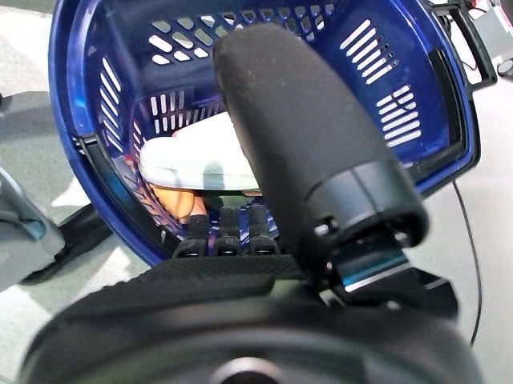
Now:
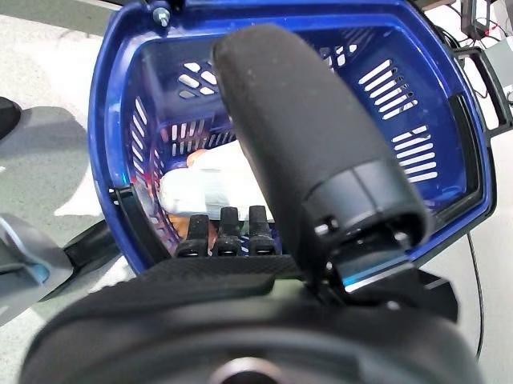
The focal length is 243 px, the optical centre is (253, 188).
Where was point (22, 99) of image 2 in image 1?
[2, 85]
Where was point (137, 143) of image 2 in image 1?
[111, 109]
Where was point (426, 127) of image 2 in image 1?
[408, 87]
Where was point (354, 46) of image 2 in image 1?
[331, 6]
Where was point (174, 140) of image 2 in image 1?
[155, 115]
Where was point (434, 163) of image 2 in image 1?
[418, 122]
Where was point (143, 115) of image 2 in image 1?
[115, 80]
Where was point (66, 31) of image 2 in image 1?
[42, 15]
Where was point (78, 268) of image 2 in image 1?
[68, 249]
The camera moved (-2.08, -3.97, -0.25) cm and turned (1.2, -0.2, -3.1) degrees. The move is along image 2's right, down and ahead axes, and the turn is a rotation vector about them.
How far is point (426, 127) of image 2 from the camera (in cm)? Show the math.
Match in image 1: (408, 87)
Lens distortion: small
With the camera's turn undone = (408, 87) rotated by (-1.2, 0.2, 3.1) degrees = (413, 101)
Shift in y = 101 - 127 = -26 px
Pixels from centre = 101 - 188 = -87 px
Depth = (focal length * move down - pixels from centre * move ahead) / shift = (243 * (-3.97) - (-87) * (-0.25)) / (-26) = (-964.71 - 21.75) / (-26) = -986.46 / (-26) = 37.9 cm
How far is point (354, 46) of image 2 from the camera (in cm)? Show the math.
Match in image 1: (331, 6)
Lens distortion: small
With the camera's turn undone = (331, 6) rotated by (-1.2, 0.2, 3.1) degrees = (340, 18)
Shift in y = 18 - 46 = -28 px
Pixels from centre = 18 - 188 = -170 px
Depth = (focal length * move down - pixels from centre * move ahead) / shift = (243 * (-3.97) - (-170) * (-0.25)) / (-28) = (-964.71 - 42.5) / (-28) = -1007.21 / (-28) = 36.0 cm
